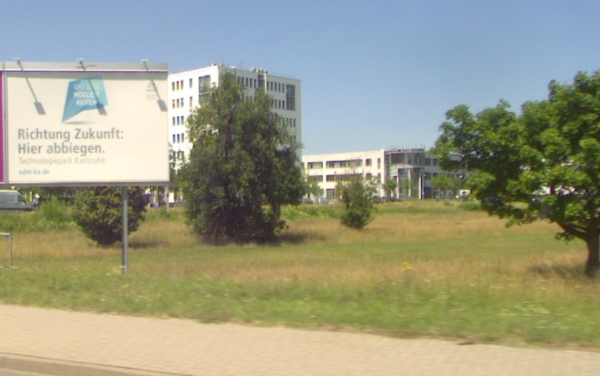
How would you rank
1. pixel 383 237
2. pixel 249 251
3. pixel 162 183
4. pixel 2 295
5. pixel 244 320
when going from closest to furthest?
pixel 244 320, pixel 2 295, pixel 162 183, pixel 249 251, pixel 383 237

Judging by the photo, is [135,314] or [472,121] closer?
[135,314]

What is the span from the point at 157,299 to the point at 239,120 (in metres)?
46.4

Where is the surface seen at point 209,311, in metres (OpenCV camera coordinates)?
(-1.15, 1.52, 9.06)

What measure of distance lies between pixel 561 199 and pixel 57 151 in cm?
1883

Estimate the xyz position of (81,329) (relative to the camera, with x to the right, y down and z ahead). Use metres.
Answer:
(-2.64, 1.66, 8.35)

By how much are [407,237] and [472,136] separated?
41.3 meters

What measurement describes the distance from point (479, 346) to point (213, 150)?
156ft

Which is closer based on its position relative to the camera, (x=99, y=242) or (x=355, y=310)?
(x=355, y=310)

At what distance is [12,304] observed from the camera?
1005cm

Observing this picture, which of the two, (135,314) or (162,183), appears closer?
(135,314)

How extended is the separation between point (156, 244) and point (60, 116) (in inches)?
1229

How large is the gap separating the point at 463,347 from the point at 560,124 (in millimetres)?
18802

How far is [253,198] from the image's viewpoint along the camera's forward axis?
181 ft

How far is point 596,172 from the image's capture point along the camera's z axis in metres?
27.9

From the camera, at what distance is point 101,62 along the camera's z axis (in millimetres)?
23891

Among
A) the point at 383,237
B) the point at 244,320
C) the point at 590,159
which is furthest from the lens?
the point at 383,237

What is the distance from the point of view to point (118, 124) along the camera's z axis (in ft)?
79.0

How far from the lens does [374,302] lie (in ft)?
30.9

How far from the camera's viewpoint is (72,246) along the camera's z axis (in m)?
50.7

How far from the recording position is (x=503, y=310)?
891 centimetres

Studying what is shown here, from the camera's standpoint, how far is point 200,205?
5467 cm

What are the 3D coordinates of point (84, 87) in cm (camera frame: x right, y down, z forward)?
(-738, -335, 2372)
